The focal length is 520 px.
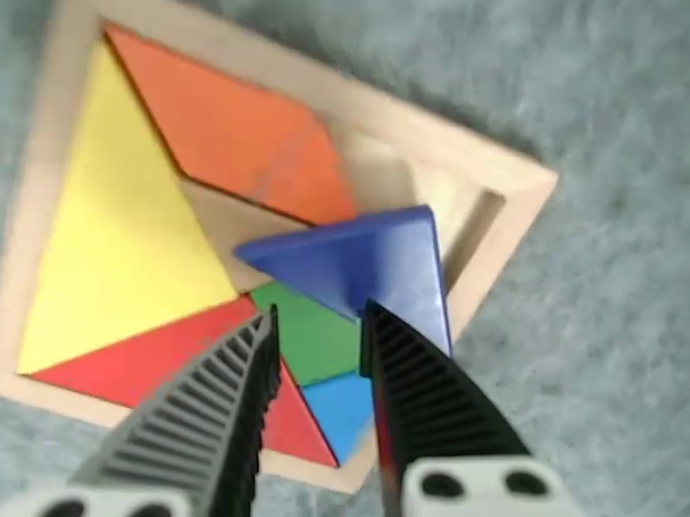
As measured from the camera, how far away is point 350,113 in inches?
4.39

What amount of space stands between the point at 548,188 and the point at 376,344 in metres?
0.056

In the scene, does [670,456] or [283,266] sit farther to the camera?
[670,456]

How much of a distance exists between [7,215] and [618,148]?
0.145 m

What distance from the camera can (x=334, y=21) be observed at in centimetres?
10.2

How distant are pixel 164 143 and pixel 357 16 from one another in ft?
0.161

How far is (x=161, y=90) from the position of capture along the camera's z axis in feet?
0.344

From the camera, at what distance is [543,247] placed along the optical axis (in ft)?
0.440

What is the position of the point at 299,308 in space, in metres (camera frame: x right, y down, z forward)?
(-0.012, 0.013, 0.135)

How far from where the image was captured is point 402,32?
0.341 feet

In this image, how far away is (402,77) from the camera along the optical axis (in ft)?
0.358

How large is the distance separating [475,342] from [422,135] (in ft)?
0.216

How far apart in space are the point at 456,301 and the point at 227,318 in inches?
2.38

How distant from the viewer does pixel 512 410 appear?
167 mm

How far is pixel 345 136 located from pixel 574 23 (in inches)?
2.01

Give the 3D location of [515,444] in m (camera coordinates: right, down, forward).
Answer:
(0.027, 0.029, 0.084)

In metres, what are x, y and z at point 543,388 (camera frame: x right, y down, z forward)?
(0.061, 0.040, 0.162)

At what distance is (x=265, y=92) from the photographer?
4.24 inches

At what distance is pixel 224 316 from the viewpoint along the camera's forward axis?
0.135m

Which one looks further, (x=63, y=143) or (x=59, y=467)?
(x=59, y=467)

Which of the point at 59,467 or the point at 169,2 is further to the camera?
the point at 59,467
